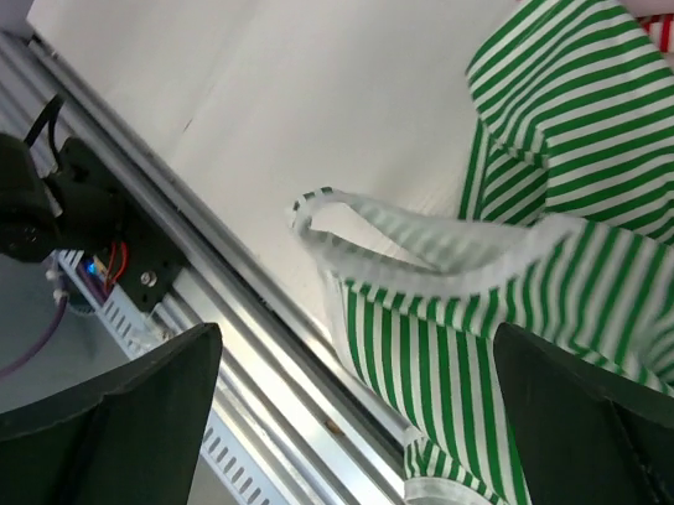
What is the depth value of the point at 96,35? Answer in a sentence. In camera coordinates, the point at 96,35 has a depth of 0.512 m.
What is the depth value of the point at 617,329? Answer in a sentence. In camera coordinates, the point at 617,329 has a depth of 0.226 m.
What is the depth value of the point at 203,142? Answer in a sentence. In camera coordinates, the point at 203,142 has a depth of 0.436 m.
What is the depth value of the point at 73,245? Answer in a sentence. In camera coordinates, the point at 73,245 has a depth of 0.435 m.
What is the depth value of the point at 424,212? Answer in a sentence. In camera coordinates, the point at 424,212 has a depth of 0.336 m.
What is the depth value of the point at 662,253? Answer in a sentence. In camera coordinates, the point at 662,253 has a depth of 0.224 m.
